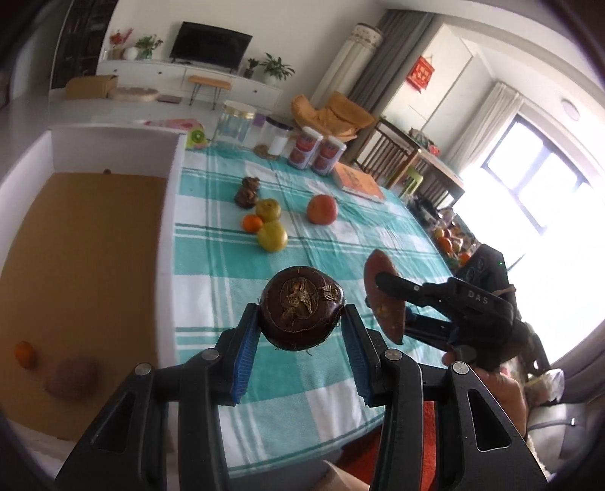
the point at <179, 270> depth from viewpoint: 29.4 cm
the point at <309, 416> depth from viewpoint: 23.9 cm
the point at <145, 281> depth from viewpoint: 25.0 cm
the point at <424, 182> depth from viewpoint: 313.5 cm
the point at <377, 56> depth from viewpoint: 197.9 cm
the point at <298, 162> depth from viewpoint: 65.6 cm
